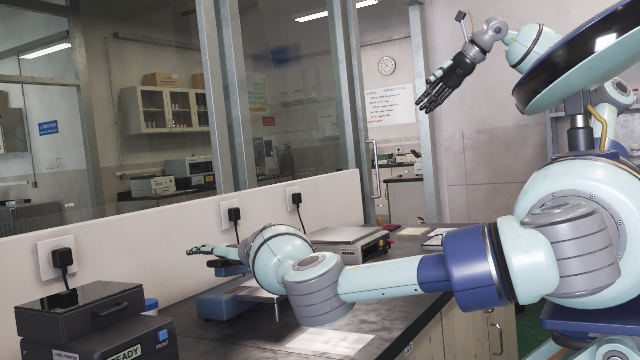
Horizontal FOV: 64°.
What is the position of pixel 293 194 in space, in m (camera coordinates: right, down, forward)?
(-0.096, 0.052, 1.850)

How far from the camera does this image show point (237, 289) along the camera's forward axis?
121.8 cm

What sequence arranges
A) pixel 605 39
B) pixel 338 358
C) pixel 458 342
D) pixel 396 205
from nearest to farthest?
1. pixel 605 39
2. pixel 338 358
3. pixel 458 342
4. pixel 396 205

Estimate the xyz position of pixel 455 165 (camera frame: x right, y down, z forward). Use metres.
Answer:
(1.002, -0.107, 3.795)

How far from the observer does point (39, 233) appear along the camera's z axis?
42.10 inches

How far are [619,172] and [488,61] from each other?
3.13 metres

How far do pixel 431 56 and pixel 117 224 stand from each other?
3057 mm

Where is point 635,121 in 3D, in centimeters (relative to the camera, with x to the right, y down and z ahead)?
(196.3, -36.4, 319.3)

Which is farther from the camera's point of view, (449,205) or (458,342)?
(449,205)

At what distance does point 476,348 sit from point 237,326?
79.4 centimetres

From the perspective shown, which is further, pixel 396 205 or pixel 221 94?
pixel 396 205

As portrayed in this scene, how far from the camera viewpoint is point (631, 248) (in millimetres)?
670

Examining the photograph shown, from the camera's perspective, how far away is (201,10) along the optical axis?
1.71 meters

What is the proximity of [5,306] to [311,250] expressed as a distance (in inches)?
24.32

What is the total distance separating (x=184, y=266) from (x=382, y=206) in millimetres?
6391

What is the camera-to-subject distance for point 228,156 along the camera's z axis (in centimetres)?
178.3

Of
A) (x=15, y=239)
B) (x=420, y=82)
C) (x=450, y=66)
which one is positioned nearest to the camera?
(x=15, y=239)

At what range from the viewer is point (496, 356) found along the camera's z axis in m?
1.76

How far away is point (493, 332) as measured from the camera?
5.719 ft

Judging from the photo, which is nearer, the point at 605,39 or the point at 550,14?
the point at 605,39

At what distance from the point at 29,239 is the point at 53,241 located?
0.05 meters

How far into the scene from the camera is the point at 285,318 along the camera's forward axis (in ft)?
3.82

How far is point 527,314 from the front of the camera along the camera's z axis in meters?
3.28
